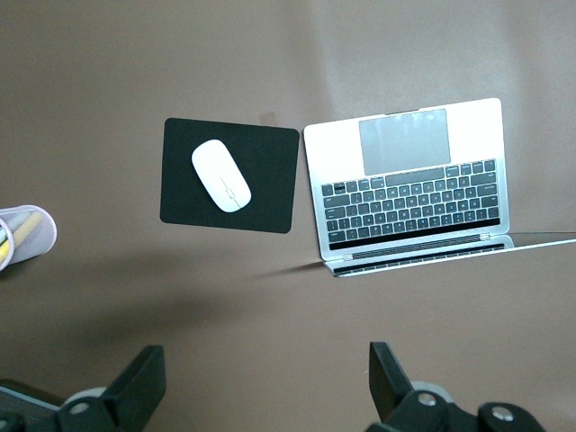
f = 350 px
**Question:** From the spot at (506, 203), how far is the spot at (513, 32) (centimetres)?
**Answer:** Straight line: 25.7 centimetres.

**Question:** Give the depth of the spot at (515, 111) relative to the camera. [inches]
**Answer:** It's 20.9 inches away.

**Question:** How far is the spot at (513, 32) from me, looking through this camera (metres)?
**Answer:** About 0.518 metres from the camera.

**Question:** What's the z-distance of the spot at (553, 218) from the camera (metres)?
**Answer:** Roughly 0.552 metres from the viewpoint.

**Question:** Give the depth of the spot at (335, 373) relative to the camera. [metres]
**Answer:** I'd say 0.580 metres.

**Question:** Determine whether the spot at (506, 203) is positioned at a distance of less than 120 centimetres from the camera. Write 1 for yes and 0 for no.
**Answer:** 1

